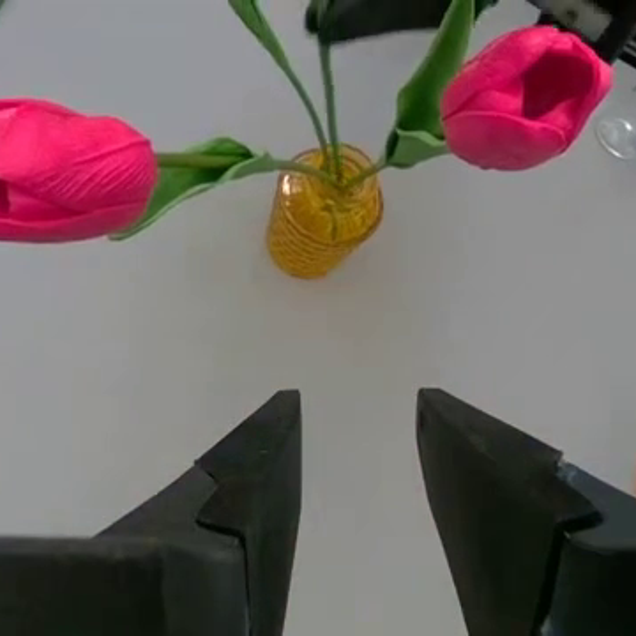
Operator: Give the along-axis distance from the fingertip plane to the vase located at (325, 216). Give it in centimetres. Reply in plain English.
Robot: About 26.6 cm, forward only.
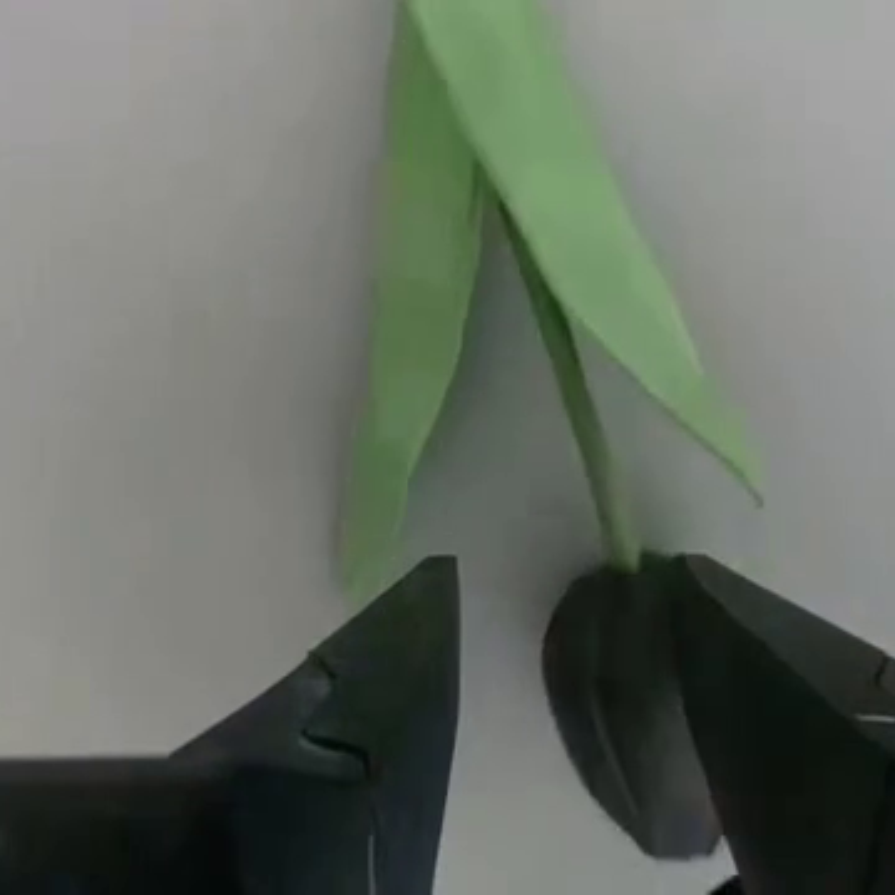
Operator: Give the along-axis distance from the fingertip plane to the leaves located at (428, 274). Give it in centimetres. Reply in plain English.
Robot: About 1.4 cm, forward only.
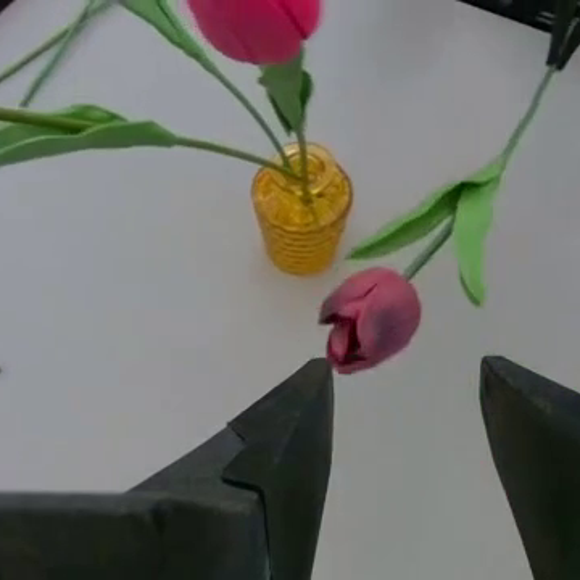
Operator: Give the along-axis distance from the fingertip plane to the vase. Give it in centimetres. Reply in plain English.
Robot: About 26.8 cm, forward only.
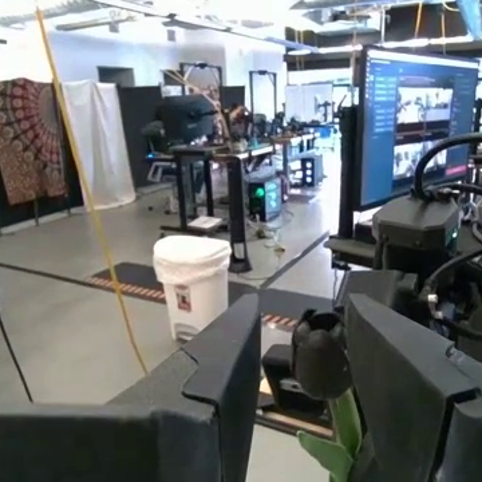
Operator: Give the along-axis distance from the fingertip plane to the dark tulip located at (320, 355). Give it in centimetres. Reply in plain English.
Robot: About 9.0 cm, forward only.
